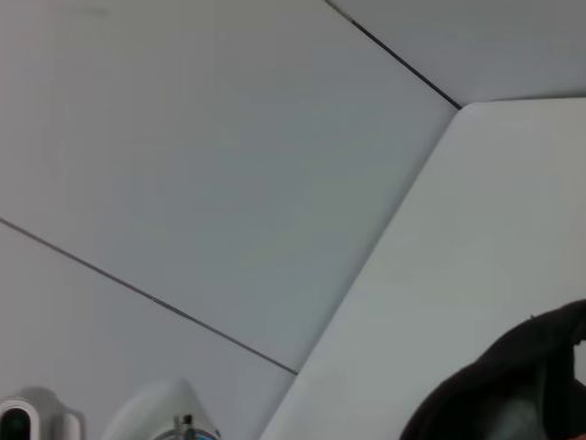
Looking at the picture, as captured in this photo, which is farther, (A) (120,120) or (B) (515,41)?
(A) (120,120)

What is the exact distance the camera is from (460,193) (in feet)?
2.544

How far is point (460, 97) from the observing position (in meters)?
0.869

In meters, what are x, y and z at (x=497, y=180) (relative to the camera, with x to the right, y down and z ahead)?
(0.217, -0.042, 0.728)

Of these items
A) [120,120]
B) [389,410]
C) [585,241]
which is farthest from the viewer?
[120,120]

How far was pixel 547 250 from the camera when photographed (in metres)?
0.605

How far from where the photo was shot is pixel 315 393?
800 mm

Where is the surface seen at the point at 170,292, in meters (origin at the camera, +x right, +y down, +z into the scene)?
(-0.141, 0.084, 0.803)

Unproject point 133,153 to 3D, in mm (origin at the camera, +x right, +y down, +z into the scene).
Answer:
(-174, -73, 771)

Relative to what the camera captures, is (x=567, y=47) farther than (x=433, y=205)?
No

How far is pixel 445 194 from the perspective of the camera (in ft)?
2.624

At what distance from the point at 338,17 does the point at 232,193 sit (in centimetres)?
24.5

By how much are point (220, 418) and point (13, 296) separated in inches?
10.99

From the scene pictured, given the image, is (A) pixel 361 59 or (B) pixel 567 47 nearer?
(B) pixel 567 47

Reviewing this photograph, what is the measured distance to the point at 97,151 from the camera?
0.758 m

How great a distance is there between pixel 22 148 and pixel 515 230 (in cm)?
50.7

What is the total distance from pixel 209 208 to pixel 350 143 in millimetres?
193

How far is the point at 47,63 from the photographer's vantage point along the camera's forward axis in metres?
0.733

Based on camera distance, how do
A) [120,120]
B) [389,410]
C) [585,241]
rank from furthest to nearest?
[120,120]
[389,410]
[585,241]

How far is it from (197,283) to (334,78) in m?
0.295

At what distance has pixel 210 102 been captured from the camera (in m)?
0.791

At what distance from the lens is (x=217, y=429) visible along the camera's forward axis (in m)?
0.827

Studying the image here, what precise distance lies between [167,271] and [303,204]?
0.596ft
